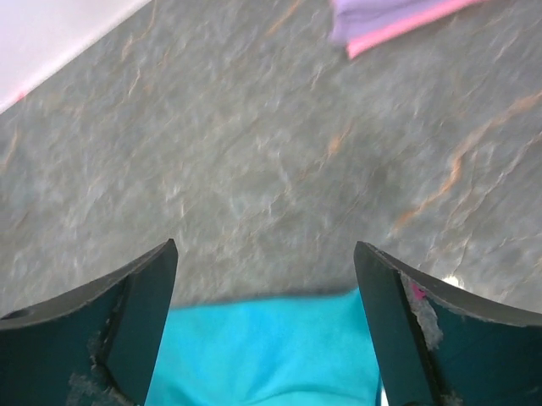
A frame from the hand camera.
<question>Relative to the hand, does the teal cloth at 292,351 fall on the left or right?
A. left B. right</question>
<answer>B. right</answer>
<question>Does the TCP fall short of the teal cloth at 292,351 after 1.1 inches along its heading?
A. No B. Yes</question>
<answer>A. No</answer>
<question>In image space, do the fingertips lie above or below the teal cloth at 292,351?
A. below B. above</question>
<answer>B. above</answer>
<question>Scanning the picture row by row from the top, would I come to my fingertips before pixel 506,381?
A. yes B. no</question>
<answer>A. yes</answer>
